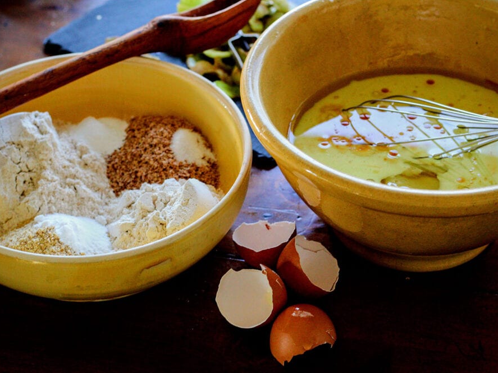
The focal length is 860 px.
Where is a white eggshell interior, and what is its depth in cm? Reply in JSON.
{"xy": [263, 234], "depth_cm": 60.1}
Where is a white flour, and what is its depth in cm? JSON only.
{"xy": [158, 211], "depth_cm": 58.8}
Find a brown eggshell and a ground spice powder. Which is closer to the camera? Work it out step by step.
Brown eggshell: pixel (251, 296), depth ≈ 56.2 cm
Ground spice powder: pixel (154, 156), depth ≈ 65.1 cm
Comparison: 56.2 < 65.1
Answer: brown eggshell
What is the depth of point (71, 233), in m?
0.573
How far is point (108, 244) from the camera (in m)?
0.586
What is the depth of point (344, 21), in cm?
65.6
